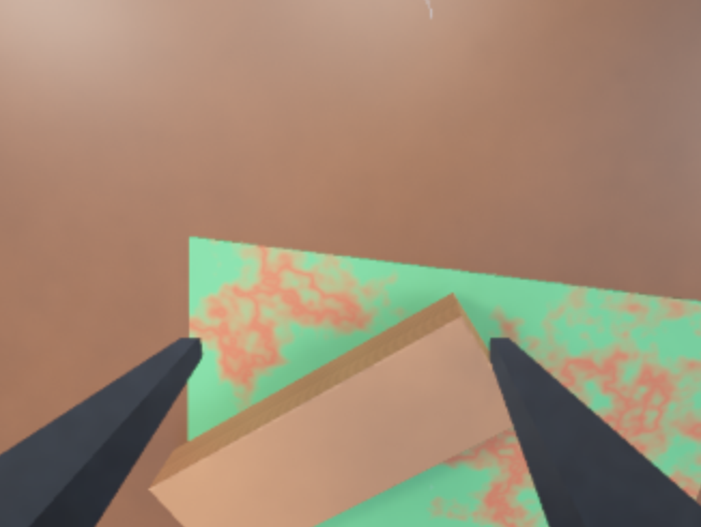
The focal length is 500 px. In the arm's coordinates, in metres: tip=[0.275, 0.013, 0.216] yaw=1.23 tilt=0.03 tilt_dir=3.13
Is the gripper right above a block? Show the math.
Block: at (336, 435)
Going straight down, the gripper lands at: (367, 234)
Error right in the picture ~ -0.014 m
Error up in the picture ~ -0.088 m
Picture right, in the arm's axes = (cos(yaw), sin(yaw)) = (cos(1.23), sin(1.23)) = (0.334, 0.942)
Picture up, in the arm's axes = (-sin(yaw), cos(yaw)) = (-0.942, 0.334)
Move = error right * picture right + error up * picture up = -0.014 * (0.334, 0.942) + (-0.088) * (-0.942, 0.334) = (0.078, -0.043) m
Target = tip + move = (0.275, 0.013) + (0.078, -0.043) = (0.353, -0.030) m
Length of the move = sqrt(0.078**2 + (-0.043)**2) = 0.089 m
Lined up (within 0.02 m)? 0.089 >= 0.02, so no
